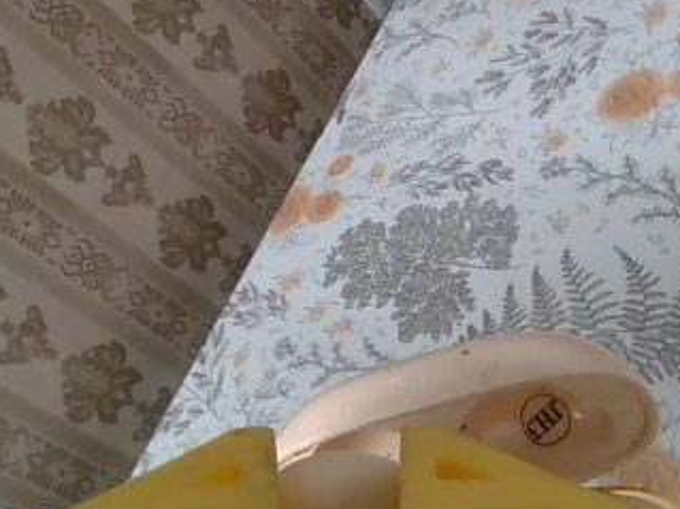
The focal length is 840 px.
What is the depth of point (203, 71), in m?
0.723
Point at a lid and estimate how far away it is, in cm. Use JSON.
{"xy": [548, 399], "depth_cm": 11.0}
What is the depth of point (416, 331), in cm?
50.6
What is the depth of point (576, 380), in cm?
10.7
